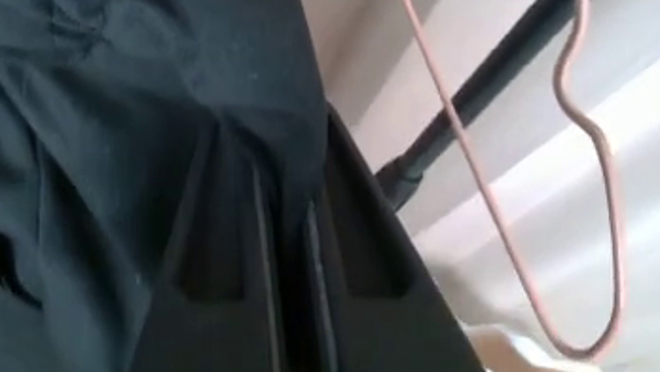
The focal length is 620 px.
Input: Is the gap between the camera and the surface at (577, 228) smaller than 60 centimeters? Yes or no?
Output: no
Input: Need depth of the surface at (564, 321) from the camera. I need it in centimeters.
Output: 129.4 centimeters
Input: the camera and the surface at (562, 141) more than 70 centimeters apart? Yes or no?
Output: yes
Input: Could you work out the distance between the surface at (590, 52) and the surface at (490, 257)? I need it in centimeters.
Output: 54.3 centimeters
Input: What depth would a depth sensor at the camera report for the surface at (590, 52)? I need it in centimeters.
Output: 81.2 centimeters
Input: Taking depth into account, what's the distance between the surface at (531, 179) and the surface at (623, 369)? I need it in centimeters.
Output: 55.6 centimeters
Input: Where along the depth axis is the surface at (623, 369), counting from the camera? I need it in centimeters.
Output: 135.7 centimeters
